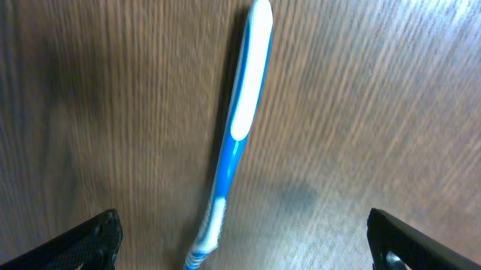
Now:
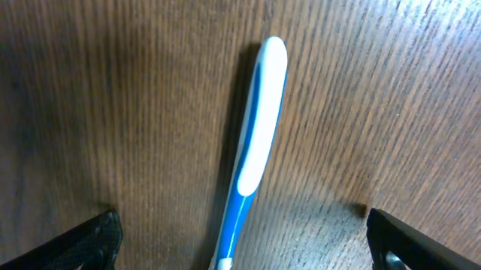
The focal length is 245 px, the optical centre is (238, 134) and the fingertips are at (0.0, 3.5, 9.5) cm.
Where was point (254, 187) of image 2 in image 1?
[244, 133]
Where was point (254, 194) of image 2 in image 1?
[245, 140]
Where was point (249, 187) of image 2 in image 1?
[240, 132]
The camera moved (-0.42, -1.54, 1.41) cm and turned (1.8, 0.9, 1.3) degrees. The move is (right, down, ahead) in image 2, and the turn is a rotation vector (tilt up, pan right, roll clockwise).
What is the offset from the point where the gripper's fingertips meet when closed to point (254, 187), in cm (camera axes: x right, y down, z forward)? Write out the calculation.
Match in image 1: (244, 133)
Lens distortion: small
Corrected for the turn = (244, 133) rotated by (-1.8, -0.9, -1.3) degrees = (240, 141)
Parallax in y = 141 − 187 = -46 px
Pixels from centre = 141 − 134 = 7 px
Depth = (focal length × move down − pixels from centre × move ahead) / parallax = (245 × (-1.54) − 7 × 1.41) / (-46) = (-377.3 − 9.87) / (-46) = -387.17 / (-46) = 8.4 cm
Right of the camera = (x − centre x) × depth / focal length = (254 − 238) × 8.4 / 245 = 0.5 cm
Down from the camera = (y − centre y) × depth / focal length = (187 − 134) × 8.4 / 245 = 1.8 cm
Offset = (right, down, depth) − fingertips = (0.5, 1.8, 8.4) − (0.0, 3.5, 9.5) = (0.5, -1.7, -1.1) cm
Between the fingers? no
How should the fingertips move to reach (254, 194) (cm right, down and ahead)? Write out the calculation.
Match in image 1: (245, 140)
Lens distortion: small
Corrected for the turn = (245, 140) rotated by (-1.8, -0.9, -1.3) degrees = (241, 148)
Parallax in y = 148 − 194 = -46 px
Pixels from centre = 148 − 134 = 14 px
Depth = (focal length × move down − pixels from centre × move ahead) / parallax = (245 × (-1.54) − 14 × 1.41) / (-46) = (-377.3 − 19.74) / (-46) = -397.04 / (-46) = 8.6 cm
Right of the camera = (x − centre x) × depth / focal length = (254 − 238) × 8.6 / 245 = 0.6 cm
Down from the camera = (y − centre y) × depth / focal length = (194 − 134) × 8.6 / 245 = 2.1 cm
Offset = (right, down, depth) − fingertips = (0.6, 2.1, 8.6) − (0.0, 3.5, 9.5) = (0.6, -1.4, -0.9) cm
Between the fingers? maybe
